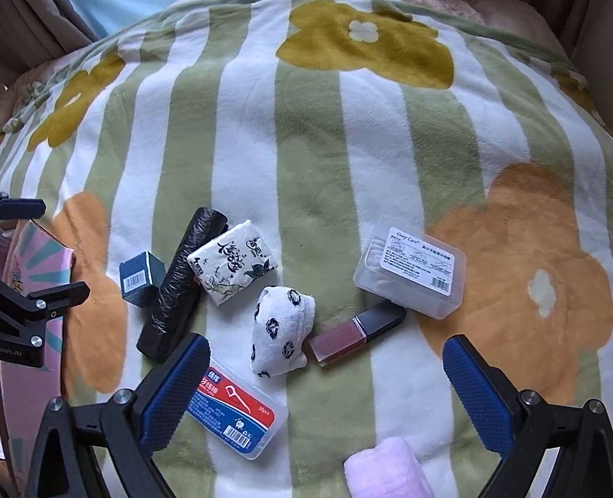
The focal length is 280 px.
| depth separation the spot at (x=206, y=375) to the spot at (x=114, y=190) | 97 millimeters |
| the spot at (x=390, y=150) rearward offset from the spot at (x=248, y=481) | 78 millimeters |
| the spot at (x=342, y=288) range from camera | 238 millimeters |
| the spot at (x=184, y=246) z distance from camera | 238 millimeters |
